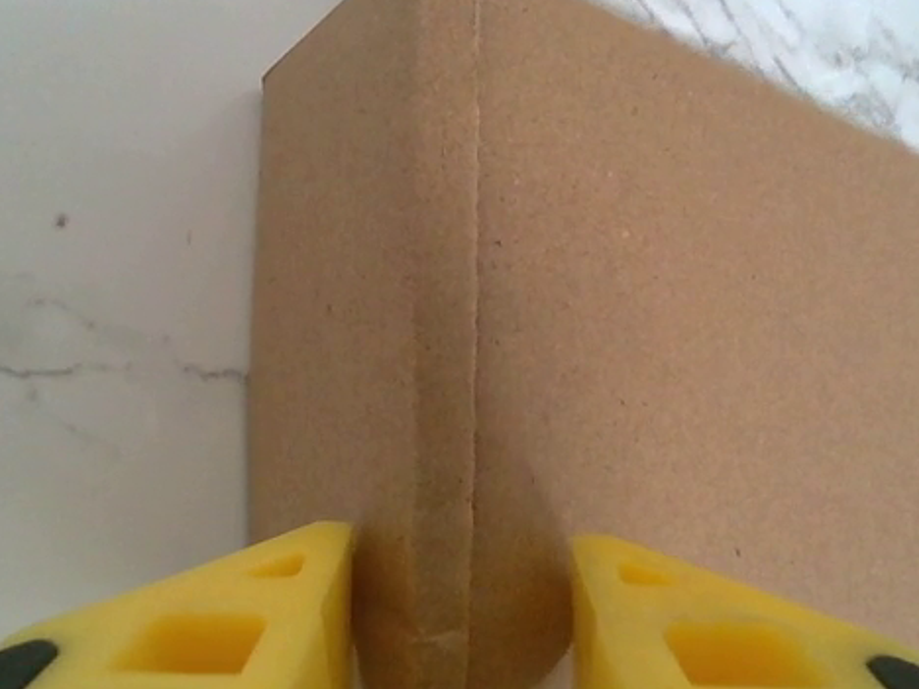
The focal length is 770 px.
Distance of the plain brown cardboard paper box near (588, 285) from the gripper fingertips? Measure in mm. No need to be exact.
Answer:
40 millimetres
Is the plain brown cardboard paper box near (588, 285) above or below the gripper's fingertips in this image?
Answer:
above
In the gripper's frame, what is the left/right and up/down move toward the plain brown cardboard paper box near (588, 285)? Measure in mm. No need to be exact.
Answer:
right by 16 millimetres, up by 27 millimetres
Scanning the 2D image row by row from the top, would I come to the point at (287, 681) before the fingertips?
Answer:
no
